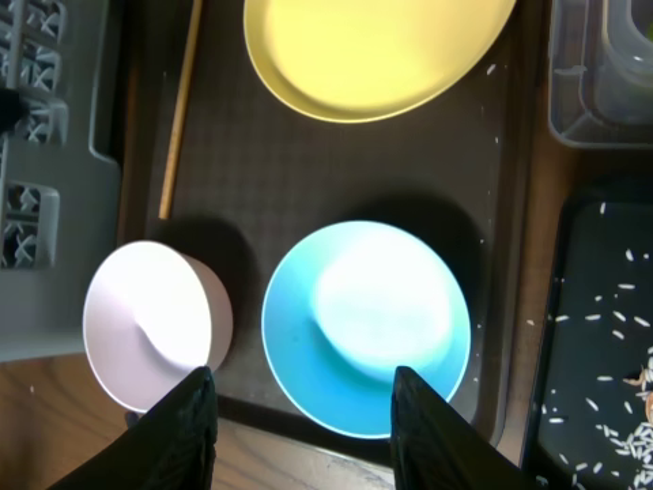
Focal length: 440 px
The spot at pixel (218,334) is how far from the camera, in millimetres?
293 mm, roughly.
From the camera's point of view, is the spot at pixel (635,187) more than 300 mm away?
no
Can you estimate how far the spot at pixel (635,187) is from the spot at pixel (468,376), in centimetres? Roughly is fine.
I'd say 14 cm.
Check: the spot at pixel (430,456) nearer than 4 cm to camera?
no
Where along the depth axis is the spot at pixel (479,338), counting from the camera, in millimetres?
It's roughly 268 mm from the lens.
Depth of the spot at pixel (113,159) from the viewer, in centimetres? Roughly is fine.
37 cm from the camera.
